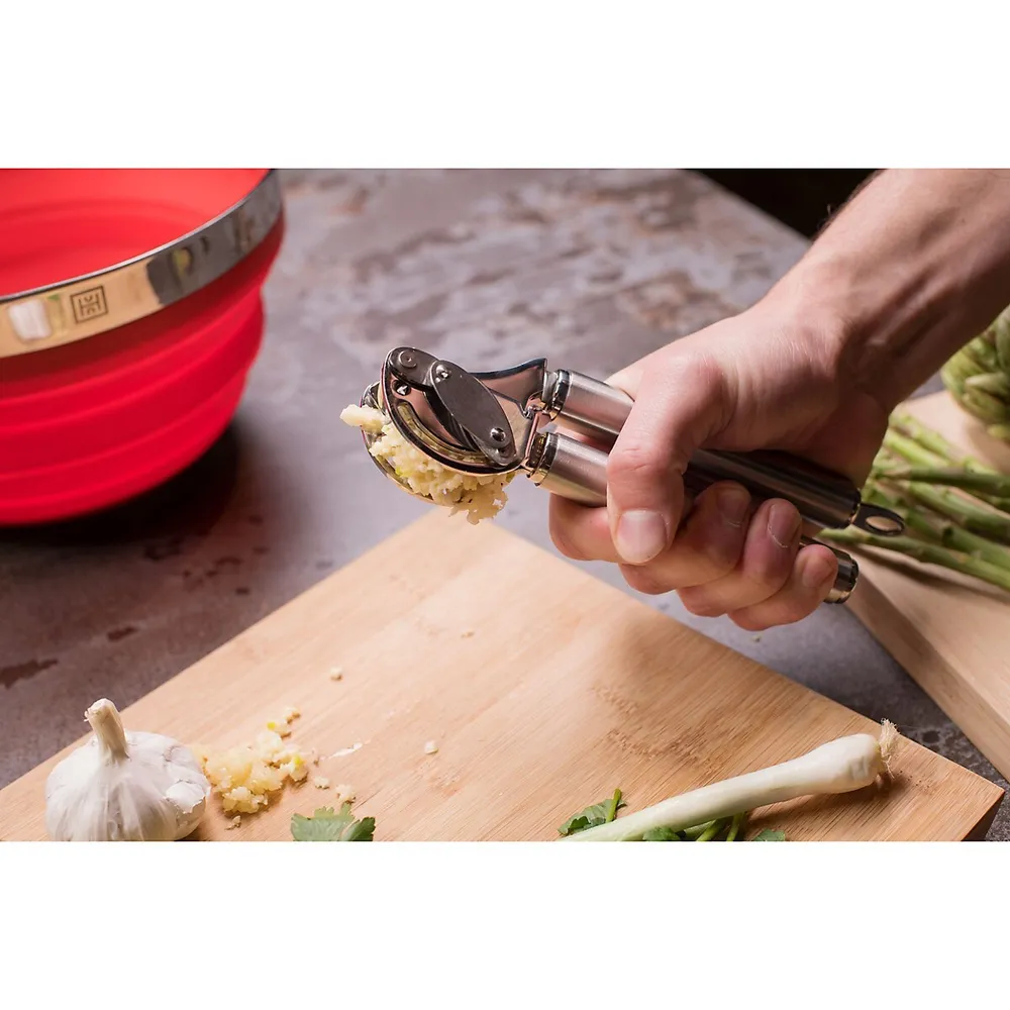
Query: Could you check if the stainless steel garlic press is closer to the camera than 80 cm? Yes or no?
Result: Yes.
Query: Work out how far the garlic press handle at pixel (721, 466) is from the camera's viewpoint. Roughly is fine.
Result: 59 cm.
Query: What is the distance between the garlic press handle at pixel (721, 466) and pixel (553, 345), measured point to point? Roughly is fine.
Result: 20 cm.
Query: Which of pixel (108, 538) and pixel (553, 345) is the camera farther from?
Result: Pixel (553, 345).
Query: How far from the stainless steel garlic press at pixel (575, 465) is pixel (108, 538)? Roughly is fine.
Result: 21 cm.
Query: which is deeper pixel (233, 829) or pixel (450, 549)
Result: Pixel (450, 549).
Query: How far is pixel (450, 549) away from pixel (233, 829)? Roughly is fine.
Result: 14 cm.
